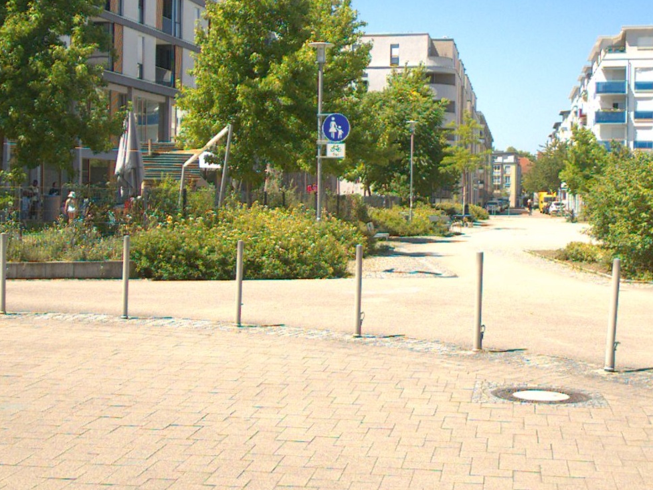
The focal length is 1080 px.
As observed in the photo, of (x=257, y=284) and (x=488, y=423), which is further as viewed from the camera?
(x=257, y=284)

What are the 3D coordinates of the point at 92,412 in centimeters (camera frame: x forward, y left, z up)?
(776, 167, -114)

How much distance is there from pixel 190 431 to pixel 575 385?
3423 millimetres

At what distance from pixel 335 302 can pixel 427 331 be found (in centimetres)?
300

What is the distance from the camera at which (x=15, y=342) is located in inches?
439

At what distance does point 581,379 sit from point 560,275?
13773 millimetres

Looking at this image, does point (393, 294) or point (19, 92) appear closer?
point (393, 294)

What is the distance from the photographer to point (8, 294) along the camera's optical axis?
15536mm

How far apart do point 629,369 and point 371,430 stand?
356cm

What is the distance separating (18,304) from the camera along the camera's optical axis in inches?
565

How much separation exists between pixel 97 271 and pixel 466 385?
11.2m

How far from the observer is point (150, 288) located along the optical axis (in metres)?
17.0

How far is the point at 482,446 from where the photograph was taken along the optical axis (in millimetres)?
6759

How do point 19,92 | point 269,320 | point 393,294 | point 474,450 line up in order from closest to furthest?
point 474,450
point 269,320
point 393,294
point 19,92

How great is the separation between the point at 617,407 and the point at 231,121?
23.1m

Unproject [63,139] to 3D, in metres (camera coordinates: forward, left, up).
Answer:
(21.21, 5.19, 1.98)

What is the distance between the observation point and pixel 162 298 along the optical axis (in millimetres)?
15350

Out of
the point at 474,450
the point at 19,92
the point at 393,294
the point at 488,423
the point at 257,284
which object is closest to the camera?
the point at 474,450

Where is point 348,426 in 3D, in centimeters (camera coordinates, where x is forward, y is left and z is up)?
(738, -15, -117)

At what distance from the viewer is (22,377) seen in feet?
30.5

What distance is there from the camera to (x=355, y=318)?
13354mm

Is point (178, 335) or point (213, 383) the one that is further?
point (178, 335)

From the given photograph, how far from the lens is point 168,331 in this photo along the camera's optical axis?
12.1 m
